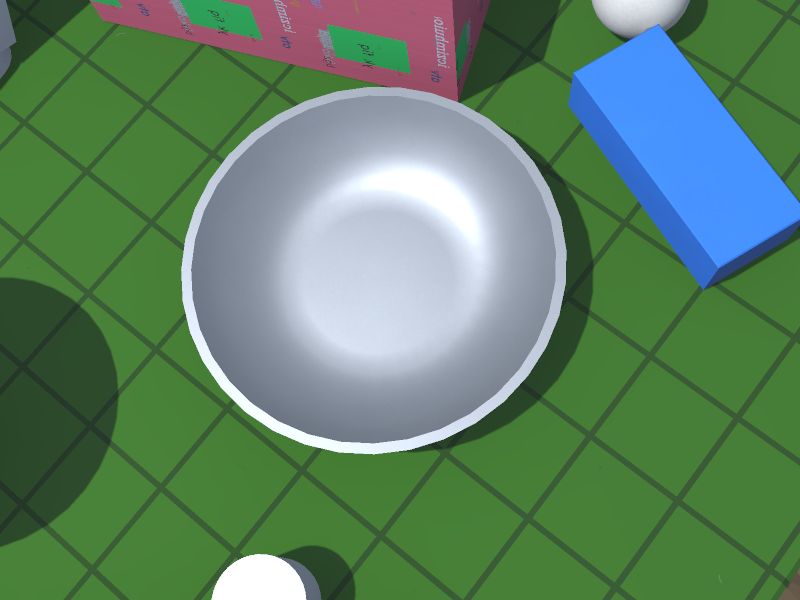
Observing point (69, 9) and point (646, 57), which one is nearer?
point (646, 57)

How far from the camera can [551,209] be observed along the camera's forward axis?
287 mm

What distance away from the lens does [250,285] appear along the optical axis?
30.5cm

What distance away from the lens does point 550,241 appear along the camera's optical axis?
0.286 metres

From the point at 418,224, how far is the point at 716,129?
94 millimetres

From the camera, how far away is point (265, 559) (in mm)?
264

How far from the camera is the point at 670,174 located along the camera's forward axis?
0.289 m

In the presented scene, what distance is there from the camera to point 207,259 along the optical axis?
29.7 cm

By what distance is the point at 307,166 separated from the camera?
1.024 feet

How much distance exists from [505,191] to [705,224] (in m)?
0.059

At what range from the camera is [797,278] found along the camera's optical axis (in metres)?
0.299

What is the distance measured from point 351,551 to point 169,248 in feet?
0.372

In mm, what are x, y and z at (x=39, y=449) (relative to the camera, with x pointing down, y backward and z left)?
(46, -304, 111)

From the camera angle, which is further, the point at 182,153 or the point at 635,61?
the point at 182,153

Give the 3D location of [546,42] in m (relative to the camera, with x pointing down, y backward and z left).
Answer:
(-0.086, -0.330, -0.049)

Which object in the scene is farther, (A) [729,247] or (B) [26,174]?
(B) [26,174]

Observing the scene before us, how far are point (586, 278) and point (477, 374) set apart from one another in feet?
0.160
